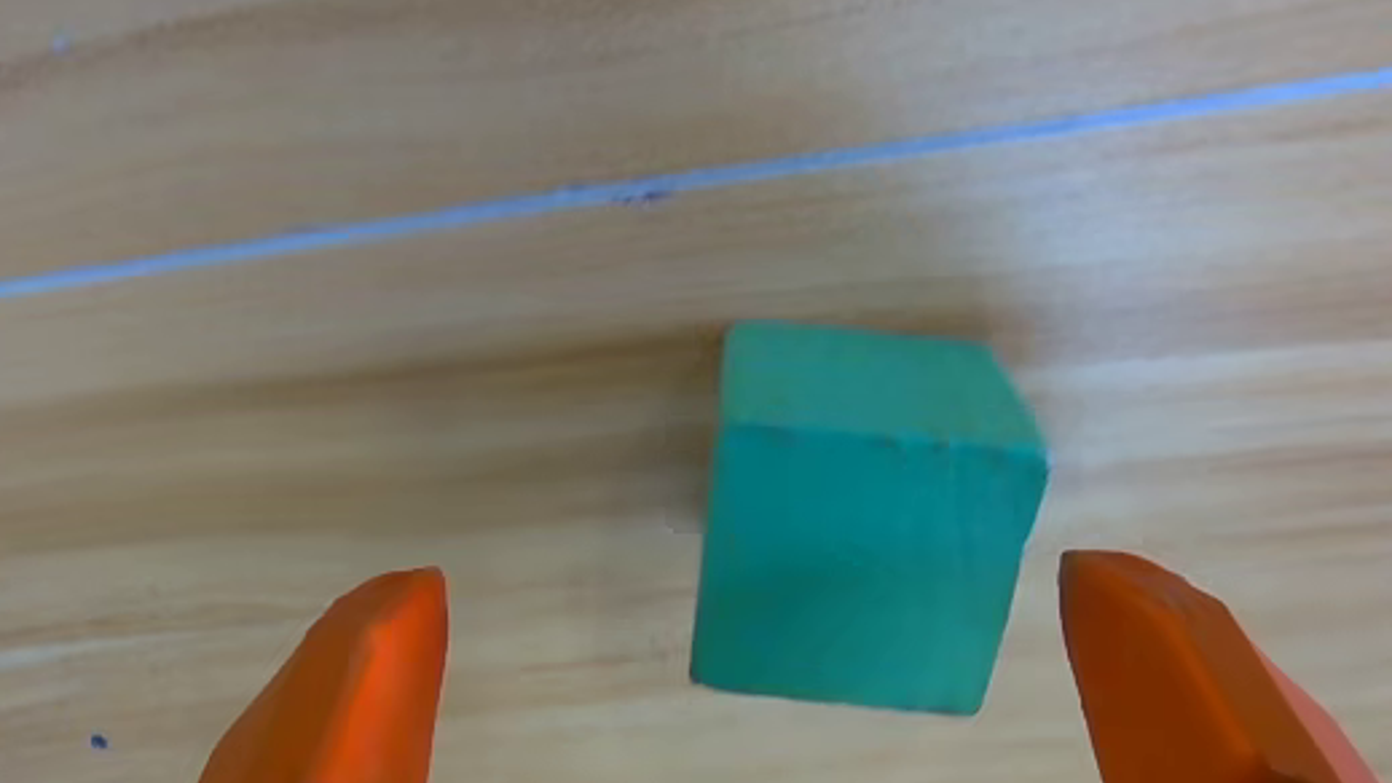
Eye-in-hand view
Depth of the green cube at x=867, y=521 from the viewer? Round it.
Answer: About 5 inches.
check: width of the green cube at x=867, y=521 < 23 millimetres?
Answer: No.
